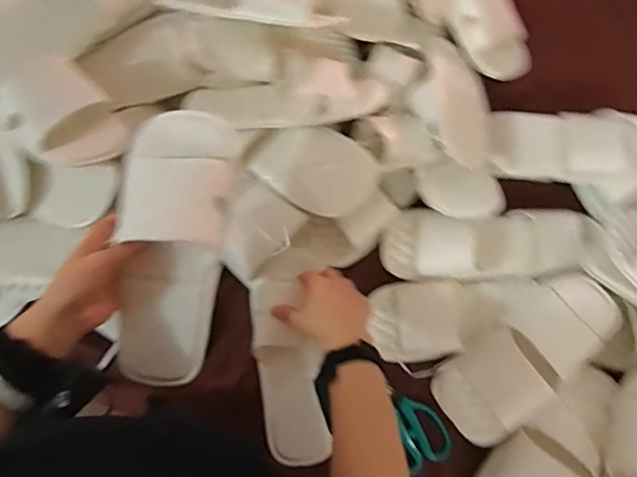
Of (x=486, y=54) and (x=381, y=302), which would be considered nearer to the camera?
(x=381, y=302)

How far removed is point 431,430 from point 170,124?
0.494m

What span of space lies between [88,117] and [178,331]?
0.290m

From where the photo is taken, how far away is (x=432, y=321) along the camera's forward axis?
0.709m

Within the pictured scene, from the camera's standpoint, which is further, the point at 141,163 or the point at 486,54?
the point at 486,54

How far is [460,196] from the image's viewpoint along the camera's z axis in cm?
71.8

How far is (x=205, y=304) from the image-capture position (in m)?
0.551

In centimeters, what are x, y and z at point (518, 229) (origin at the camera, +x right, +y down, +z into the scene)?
(27.9, -1.3, 72.5)

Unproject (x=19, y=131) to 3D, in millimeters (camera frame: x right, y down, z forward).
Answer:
(-357, -127, 621)

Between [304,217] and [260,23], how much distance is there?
0.867 ft

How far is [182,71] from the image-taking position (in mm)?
722

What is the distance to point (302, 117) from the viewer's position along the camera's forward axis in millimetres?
695

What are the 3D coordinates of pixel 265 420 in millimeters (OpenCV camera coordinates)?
(-69, 238, 680)

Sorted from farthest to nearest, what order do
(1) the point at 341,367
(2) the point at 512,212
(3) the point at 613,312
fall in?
(2) the point at 512,212 > (3) the point at 613,312 > (1) the point at 341,367

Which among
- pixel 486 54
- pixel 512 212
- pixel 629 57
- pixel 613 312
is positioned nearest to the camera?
pixel 613 312

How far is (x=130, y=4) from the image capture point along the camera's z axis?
752 mm

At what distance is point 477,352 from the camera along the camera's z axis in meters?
0.667

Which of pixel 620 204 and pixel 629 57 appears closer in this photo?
pixel 620 204

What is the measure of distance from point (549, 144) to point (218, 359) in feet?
1.828

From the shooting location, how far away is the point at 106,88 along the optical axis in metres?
0.715

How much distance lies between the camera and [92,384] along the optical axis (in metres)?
0.495

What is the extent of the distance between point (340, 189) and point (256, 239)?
0.447 ft

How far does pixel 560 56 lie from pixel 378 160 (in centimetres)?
50.3
